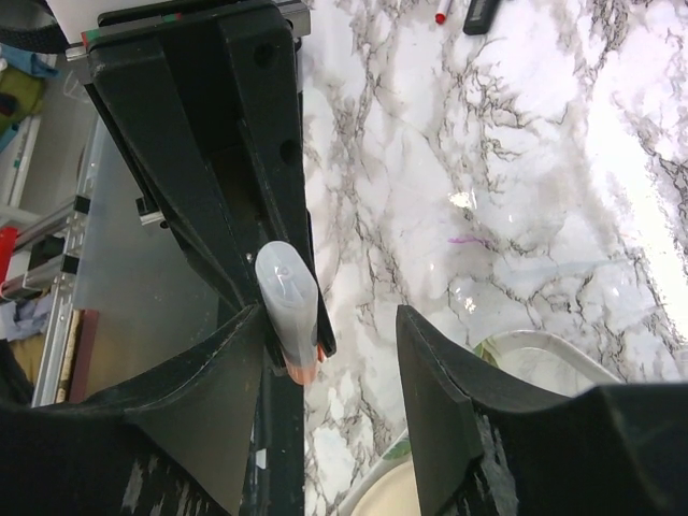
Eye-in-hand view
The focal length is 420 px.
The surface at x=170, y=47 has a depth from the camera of 13.0 centimetres.
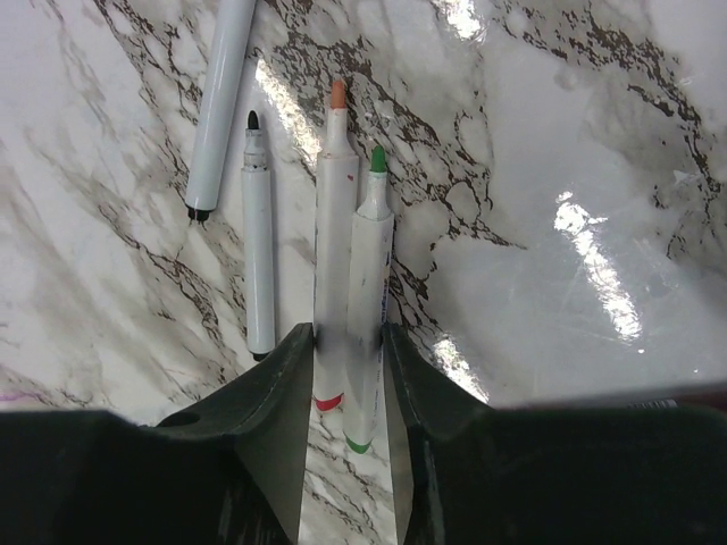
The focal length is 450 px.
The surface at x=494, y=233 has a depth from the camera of 13.4 centimetres.
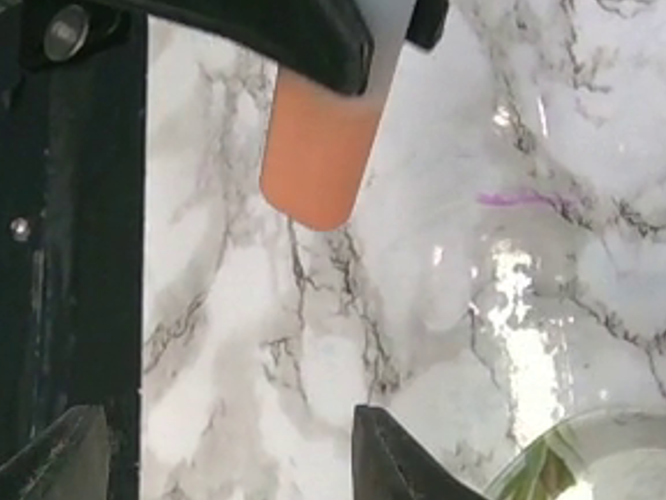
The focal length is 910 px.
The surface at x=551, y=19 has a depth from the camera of 33.0 centimetres.
